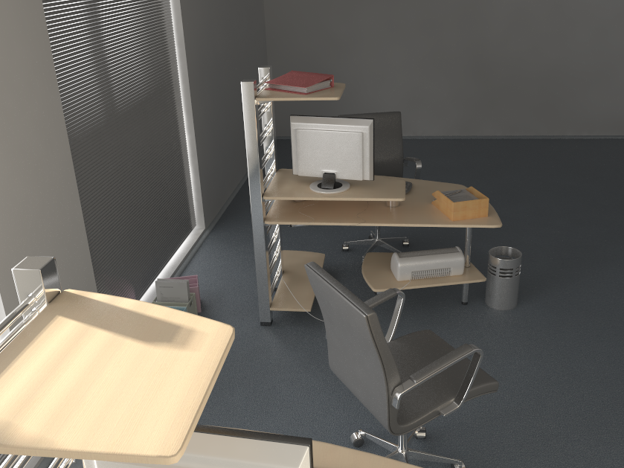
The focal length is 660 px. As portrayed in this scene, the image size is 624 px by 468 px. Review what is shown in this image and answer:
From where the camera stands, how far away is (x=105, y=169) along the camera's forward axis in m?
3.94

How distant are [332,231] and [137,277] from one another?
6.07ft

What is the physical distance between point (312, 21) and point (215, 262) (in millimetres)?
3937

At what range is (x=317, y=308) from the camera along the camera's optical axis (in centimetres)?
445

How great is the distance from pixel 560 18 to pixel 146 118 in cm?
523

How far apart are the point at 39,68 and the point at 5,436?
2354 millimetres

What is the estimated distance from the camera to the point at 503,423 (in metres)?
3.31

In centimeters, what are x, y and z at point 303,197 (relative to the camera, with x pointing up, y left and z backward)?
(21, 5, -387)

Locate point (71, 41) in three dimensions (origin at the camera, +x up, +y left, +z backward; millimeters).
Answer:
(1020, 1277, -3496)

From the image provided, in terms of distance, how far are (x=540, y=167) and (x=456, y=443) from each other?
456cm

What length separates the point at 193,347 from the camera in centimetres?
136

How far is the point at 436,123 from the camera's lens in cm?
816

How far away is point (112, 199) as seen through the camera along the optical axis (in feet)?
13.2

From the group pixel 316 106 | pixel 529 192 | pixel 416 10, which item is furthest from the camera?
pixel 316 106

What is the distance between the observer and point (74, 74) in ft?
11.6

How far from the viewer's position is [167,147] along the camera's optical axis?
195 inches

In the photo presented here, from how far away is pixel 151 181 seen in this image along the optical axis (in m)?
4.64

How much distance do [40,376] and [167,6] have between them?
4.15 meters

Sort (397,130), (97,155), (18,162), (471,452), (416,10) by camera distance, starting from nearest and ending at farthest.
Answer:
(18,162) < (471,452) < (97,155) < (397,130) < (416,10)

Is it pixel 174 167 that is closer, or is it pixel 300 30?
pixel 174 167

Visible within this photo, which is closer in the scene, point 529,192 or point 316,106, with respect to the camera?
point 529,192

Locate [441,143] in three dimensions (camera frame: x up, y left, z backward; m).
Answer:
(1.09, -1.57, -7.99)
